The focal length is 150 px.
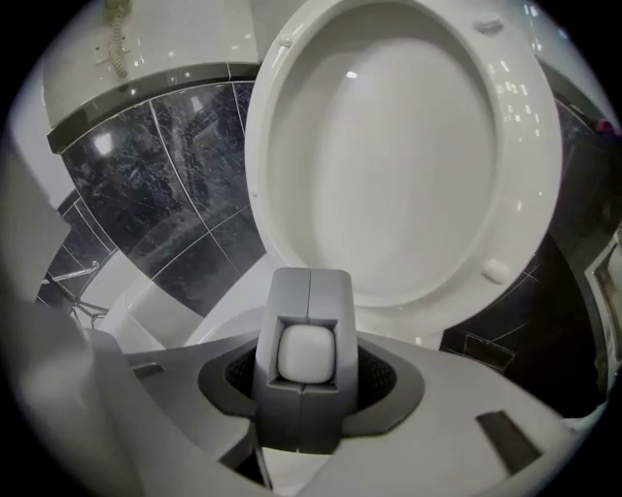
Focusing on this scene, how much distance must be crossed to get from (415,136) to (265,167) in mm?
158

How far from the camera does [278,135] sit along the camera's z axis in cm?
13.8

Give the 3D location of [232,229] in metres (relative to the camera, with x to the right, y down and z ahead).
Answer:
(-0.278, -0.078, 0.477)

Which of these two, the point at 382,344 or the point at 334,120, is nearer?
the point at 382,344

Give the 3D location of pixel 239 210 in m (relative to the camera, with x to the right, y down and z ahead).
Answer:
(-0.251, -0.144, 0.469)

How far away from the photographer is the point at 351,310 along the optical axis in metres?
0.078

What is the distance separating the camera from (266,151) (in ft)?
0.476

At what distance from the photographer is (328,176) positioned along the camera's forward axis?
0.175 m

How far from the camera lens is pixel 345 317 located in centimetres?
7.6

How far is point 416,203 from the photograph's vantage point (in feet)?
0.392

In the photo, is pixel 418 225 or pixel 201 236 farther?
pixel 201 236

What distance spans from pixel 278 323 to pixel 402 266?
12.8cm

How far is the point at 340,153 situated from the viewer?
0.152 m

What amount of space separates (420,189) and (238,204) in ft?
1.647

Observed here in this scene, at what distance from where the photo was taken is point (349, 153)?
0.481ft

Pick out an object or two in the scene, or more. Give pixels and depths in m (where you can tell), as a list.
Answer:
- black tiled wall (164, 194)
- toilet brush (306, 353): 0.070 m

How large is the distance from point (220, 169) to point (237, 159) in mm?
66

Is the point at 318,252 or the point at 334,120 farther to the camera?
the point at 318,252
